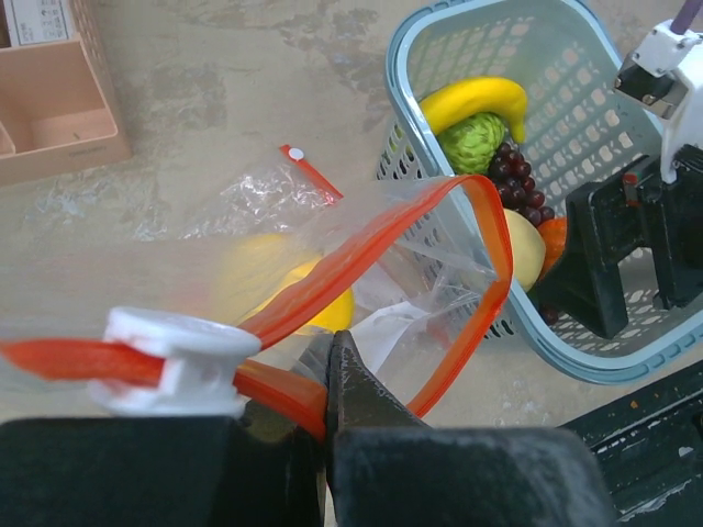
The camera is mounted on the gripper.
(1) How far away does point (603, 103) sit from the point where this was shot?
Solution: 359 mm
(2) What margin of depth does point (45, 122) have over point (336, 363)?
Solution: 301 mm
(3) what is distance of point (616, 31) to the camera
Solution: 592 mm
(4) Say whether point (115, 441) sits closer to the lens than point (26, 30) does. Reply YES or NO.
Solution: YES
